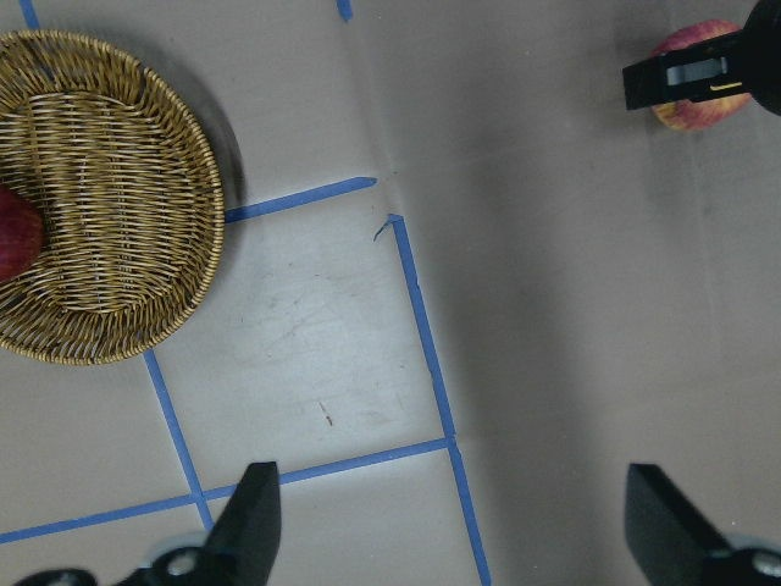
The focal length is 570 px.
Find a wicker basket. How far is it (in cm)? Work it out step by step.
Pixel: (104, 147)
Opposite edges: (112, 47), (112, 360)
Apparent size = 360 - 47 = 313 px
Actual size ≈ 23.4 cm
Depth = focal length * actual size / apparent size = 570 * 23.4 / 313 = 42.6 cm
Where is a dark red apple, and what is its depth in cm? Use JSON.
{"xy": [20, 219], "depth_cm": 42.6}
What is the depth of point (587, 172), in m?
0.449
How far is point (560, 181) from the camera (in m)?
0.451
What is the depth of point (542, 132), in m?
0.443
